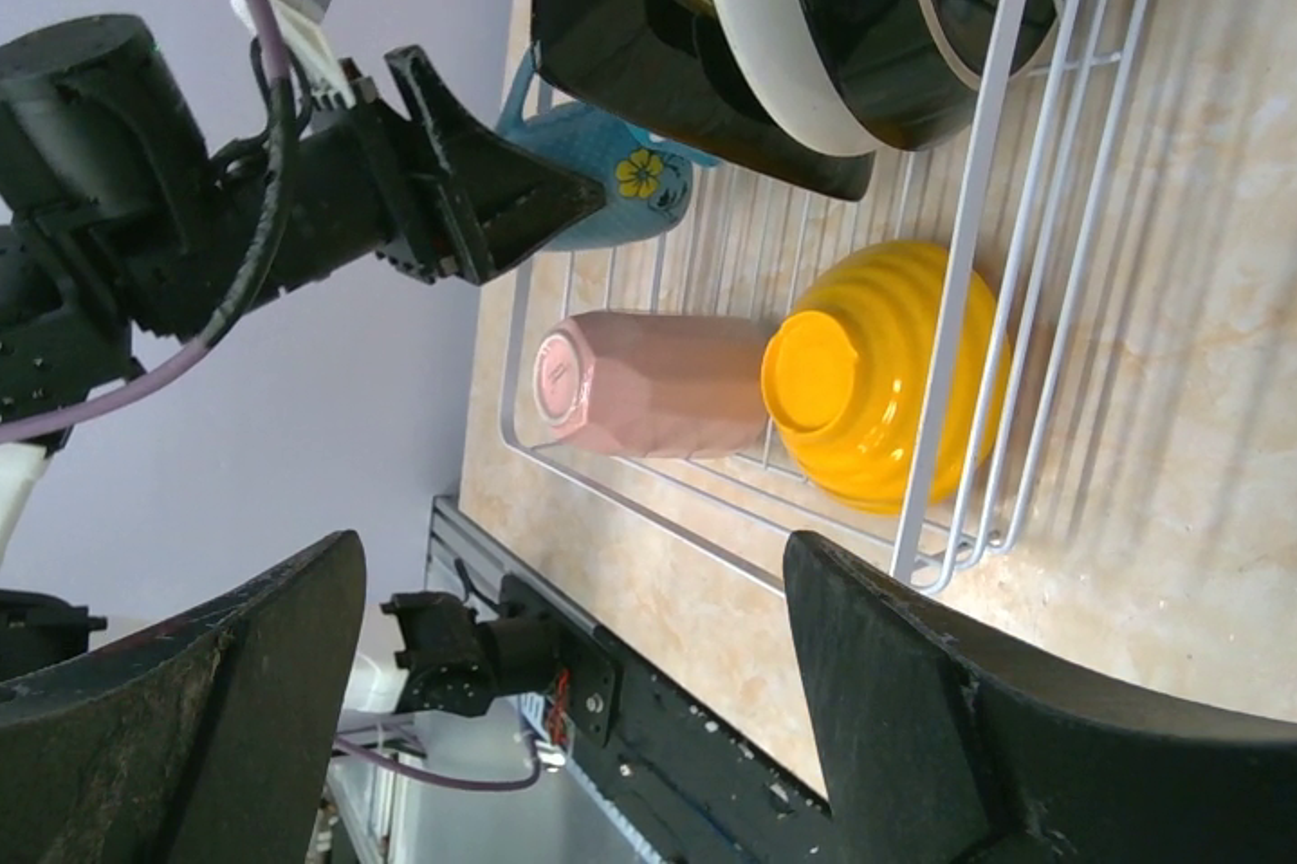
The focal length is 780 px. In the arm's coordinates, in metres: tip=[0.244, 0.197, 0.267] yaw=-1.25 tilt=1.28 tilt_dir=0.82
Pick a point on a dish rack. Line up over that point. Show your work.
Dish rack: pixel (980, 197)
Spot straight below the gripper: (1168, 542)
Error right in the image ≈ 0.002 m
Error up in the image ≈ 0.104 m
Image right, in the arm's axes = (cos(yaw), sin(yaw)) = (cos(-1.25), sin(-1.25)) = (0.315, -0.949)
Image up, in the arm's axes = (-sin(yaw), cos(yaw)) = (0.949, 0.315)
Move = error right × image right + error up × image up = 0.002 × (0.315, -0.949) + 0.104 × (0.949, 0.315) = (0.099, 0.031) m
Target = tip + move = (0.244, 0.197) + (0.099, 0.031) = (0.343, 0.228) m
Length of the move = √(0.099² + 0.031²) = 0.104 m
Already lined up (within 0.02 m)? 0.104 ≥ 0.02, so no
